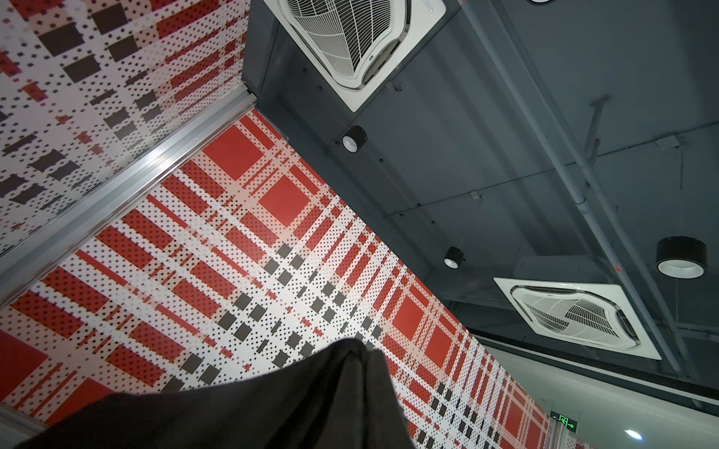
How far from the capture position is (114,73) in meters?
0.227

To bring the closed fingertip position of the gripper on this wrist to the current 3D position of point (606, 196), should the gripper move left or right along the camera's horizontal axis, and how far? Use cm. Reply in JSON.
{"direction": "right", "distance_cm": 148.1}

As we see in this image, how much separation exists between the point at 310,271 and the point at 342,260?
6.9 centimetres

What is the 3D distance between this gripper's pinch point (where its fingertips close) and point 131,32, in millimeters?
305

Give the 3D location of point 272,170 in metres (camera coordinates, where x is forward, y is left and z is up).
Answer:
(0.473, 0.171, 0.091)

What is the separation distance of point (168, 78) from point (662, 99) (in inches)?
100.04

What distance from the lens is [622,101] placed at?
1.700 meters

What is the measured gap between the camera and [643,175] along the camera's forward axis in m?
1.905

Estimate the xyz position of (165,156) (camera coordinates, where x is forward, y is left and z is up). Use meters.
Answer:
(0.375, 0.295, 0.091)

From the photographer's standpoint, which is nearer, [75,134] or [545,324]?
[75,134]

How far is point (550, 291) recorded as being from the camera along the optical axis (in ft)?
7.158

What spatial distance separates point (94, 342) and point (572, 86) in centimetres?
257.8

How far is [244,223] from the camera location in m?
0.435

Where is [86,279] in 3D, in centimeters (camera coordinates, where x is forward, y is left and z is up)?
(33.3, 36.6, -7.0)

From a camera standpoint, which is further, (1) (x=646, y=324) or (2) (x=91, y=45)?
(1) (x=646, y=324)

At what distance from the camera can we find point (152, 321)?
0.359 m

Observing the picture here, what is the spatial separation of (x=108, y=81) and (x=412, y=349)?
0.622 meters

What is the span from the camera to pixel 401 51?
140.3 cm

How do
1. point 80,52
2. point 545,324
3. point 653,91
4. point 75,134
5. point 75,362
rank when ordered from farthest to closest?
point 545,324 → point 653,91 → point 75,362 → point 75,134 → point 80,52

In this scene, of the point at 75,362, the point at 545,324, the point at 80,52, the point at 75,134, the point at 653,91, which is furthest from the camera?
the point at 545,324

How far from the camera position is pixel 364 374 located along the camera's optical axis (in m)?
0.083

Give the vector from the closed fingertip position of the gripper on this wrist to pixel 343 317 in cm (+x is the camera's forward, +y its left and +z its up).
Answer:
(40.8, 3.9, -12.5)

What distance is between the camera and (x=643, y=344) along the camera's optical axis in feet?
6.503

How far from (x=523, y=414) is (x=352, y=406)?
37.56 inches

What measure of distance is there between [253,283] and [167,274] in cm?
12.1

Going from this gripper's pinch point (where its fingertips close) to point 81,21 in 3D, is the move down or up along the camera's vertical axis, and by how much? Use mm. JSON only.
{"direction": "up", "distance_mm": 183}

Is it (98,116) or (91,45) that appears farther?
(98,116)
